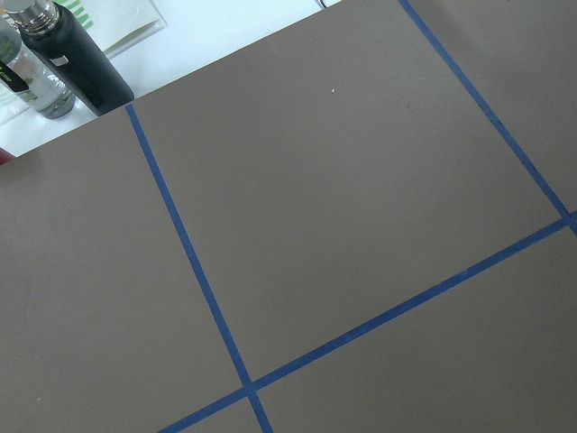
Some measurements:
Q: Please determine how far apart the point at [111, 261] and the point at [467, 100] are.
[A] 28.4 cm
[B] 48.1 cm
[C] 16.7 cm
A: [B]
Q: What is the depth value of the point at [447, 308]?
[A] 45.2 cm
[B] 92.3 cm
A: [A]
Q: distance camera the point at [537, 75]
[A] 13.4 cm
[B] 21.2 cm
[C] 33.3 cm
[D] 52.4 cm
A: [D]
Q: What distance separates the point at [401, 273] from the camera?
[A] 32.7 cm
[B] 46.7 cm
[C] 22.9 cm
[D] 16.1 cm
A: [B]
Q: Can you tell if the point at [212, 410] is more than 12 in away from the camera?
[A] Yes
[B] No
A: [A]
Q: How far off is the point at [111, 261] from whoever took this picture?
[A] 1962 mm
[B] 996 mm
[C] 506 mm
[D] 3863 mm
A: [C]
